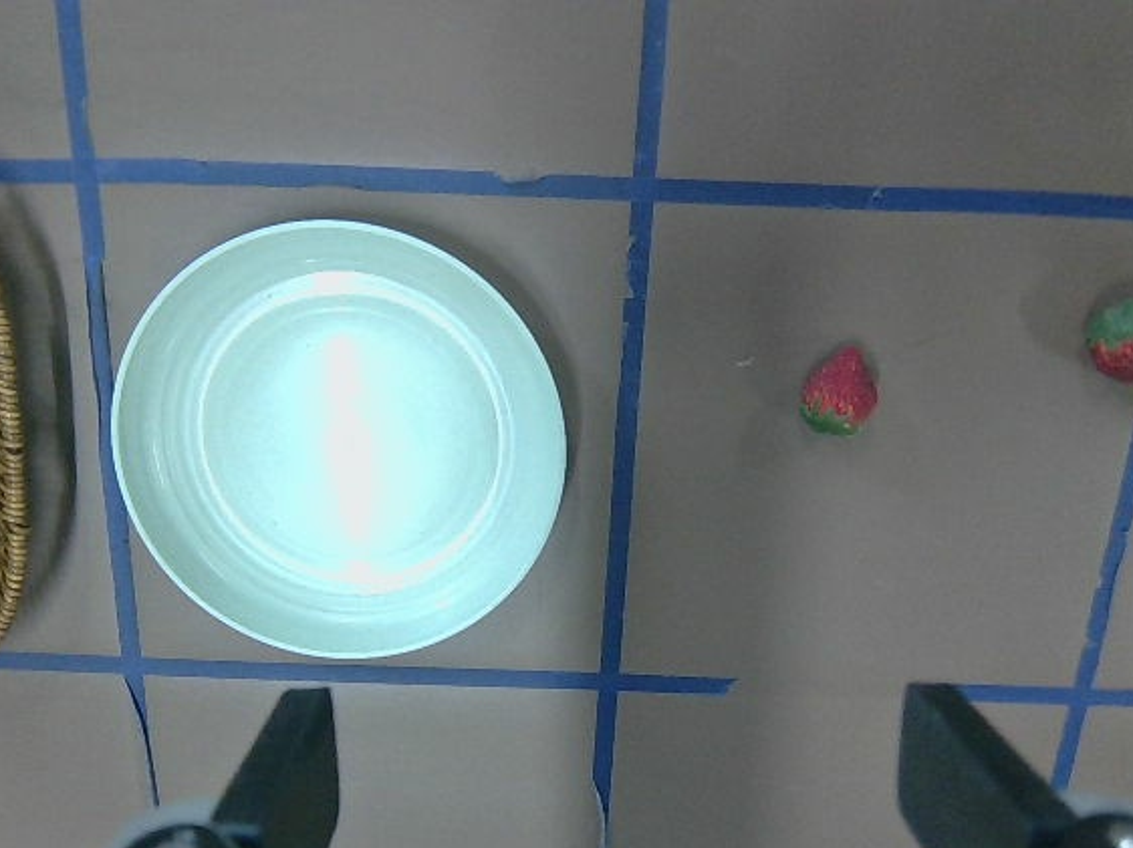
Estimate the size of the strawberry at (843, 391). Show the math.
True size: about 3.4 cm
Opposite edges: (810, 425), (867, 368)
Size in the image = sqrt((867 - 810)^2 + (425 - 368)^2) = 81 px
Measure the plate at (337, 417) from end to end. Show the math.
True size: about 19.7 cm
Opposite edges: (120, 366), (556, 512)
Size in the image = sqrt((556 - 120)^2 + (512 - 366)^2) = 460 px
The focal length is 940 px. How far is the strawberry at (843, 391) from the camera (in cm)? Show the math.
Depth = focal length * true size / size in the image = 940 * 3.4 / 81 = 39.5 cm
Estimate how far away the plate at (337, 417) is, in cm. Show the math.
Depth = focal length * true size / size in the image = 940 * 19.7 / 460 = 40.3 cm
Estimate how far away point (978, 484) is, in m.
0.44
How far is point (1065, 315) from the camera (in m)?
0.42
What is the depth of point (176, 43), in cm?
38.4
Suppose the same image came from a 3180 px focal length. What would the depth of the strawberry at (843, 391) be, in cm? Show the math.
Depth = focal length * true size / size in the image = 3180 * 3.4 / 81 = 133.5 cm
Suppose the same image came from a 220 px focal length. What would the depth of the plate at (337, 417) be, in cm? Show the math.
Depth = focal length * true size / size in the image = 220 * 19.7 / 460 = 9.4 cm
